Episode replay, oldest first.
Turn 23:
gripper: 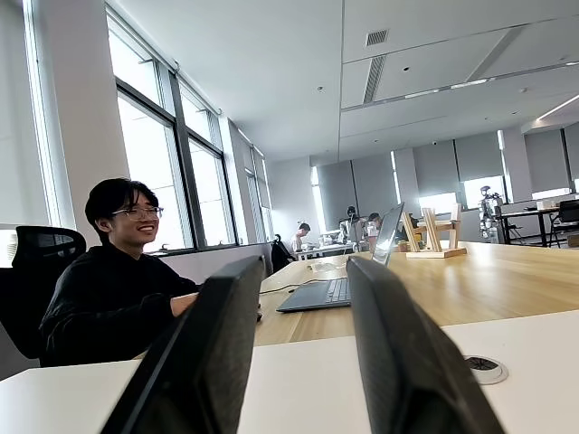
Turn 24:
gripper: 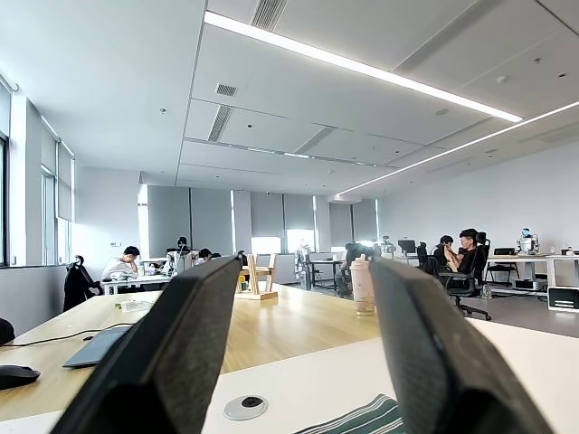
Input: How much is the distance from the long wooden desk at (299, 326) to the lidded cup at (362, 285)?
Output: Approximately 8.3 inches.
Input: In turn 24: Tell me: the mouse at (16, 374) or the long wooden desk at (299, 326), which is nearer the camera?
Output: The mouse.
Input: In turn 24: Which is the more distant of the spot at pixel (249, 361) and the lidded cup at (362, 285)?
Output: The lidded cup at (362, 285).
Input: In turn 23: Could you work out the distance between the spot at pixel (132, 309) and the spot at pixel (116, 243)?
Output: Approximately 12.4 inches.
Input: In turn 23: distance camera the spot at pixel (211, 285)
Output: Approximately 2.8 inches.
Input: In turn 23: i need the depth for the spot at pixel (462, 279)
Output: Approximately 25.4 inches.
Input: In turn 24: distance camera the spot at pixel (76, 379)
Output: Approximately 17.4 inches.
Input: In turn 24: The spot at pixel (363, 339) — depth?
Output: Approximately 23.2 inches.
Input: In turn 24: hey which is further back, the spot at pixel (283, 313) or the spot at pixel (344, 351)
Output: The spot at pixel (283, 313).
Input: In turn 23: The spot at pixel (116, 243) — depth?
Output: Approximately 35.3 inches.
